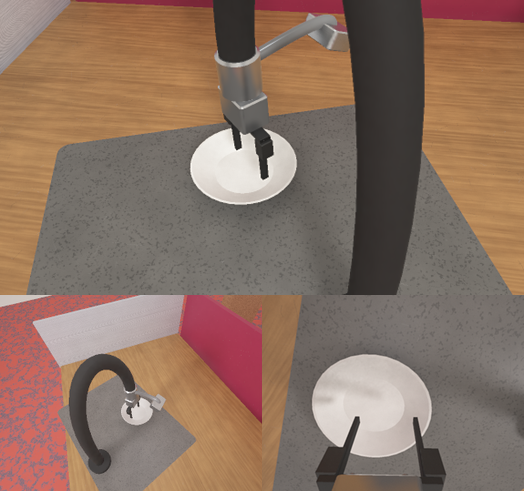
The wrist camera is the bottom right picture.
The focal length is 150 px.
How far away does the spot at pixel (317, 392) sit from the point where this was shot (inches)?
Somewhere near 7.2 inches.
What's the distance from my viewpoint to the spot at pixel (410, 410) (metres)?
0.205 metres, roughly.
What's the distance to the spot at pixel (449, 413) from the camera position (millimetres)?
Estimated at 216 millimetres.
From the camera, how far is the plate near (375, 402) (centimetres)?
20.5 centimetres, roughly.
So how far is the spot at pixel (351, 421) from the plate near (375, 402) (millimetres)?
The distance is about 47 millimetres.
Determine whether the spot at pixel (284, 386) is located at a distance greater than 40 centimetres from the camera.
no
